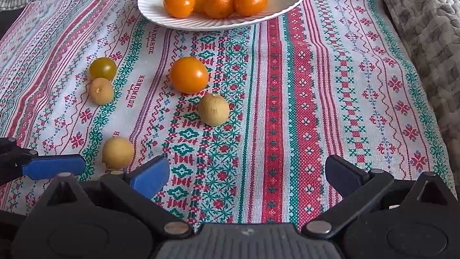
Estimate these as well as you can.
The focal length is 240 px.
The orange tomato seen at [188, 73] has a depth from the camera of 20.6 cm.
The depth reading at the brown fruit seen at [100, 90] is 20.3 cm.
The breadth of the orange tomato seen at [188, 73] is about 3.4 cm.
